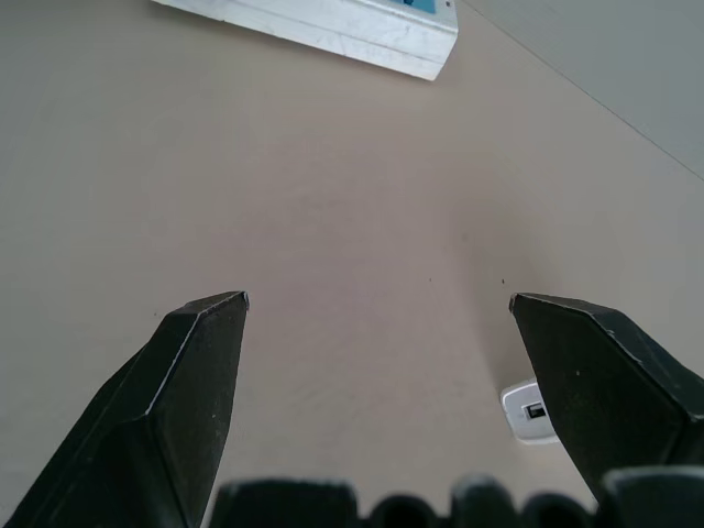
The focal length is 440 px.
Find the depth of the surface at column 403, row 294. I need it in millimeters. About 219 mm
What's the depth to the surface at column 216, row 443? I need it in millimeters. About 80 mm
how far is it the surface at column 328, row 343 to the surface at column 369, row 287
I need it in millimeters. About 36 mm
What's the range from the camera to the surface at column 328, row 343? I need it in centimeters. About 19.7 cm
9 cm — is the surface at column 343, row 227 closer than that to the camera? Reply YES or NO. NO
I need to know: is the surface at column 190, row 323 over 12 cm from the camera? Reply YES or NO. NO
